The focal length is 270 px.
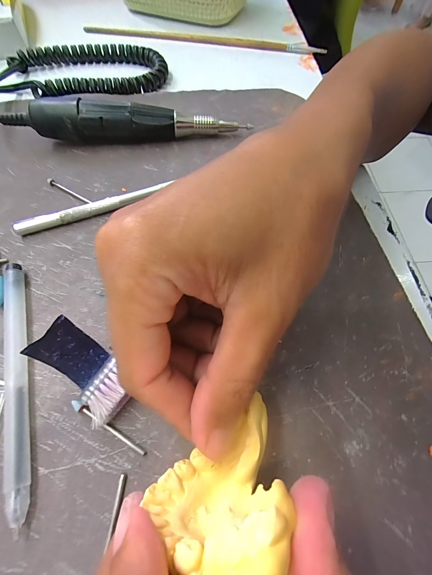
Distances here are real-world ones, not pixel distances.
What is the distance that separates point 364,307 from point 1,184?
26.5 cm

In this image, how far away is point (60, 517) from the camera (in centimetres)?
11.0

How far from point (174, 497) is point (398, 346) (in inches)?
5.19

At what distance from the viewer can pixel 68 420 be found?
0.127m

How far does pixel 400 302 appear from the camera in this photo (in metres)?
0.156

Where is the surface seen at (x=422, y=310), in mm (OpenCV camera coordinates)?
(123, 14, 158)

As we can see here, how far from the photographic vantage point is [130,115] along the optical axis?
199 millimetres

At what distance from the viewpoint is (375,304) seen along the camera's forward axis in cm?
15.6

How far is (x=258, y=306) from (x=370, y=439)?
97 millimetres

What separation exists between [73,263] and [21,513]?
0.122m

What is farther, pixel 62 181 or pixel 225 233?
pixel 62 181

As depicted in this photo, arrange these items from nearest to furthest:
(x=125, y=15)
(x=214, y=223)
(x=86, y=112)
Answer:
(x=214, y=223)
(x=86, y=112)
(x=125, y=15)

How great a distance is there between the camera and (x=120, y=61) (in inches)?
10.89

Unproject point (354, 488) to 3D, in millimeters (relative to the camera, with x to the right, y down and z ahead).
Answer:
(60, 87, 115)

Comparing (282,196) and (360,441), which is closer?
(282,196)

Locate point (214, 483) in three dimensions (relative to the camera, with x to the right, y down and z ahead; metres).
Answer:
(-0.001, 0.071, 0.096)

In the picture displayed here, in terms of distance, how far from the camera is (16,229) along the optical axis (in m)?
0.170

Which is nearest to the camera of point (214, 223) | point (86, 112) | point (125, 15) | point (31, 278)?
point (214, 223)

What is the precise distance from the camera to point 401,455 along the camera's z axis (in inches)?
4.78

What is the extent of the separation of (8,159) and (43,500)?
0.764 feet

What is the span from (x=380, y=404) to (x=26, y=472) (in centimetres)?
16.5

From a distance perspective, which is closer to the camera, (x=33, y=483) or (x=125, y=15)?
(x=33, y=483)

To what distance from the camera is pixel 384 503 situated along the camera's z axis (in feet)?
0.370
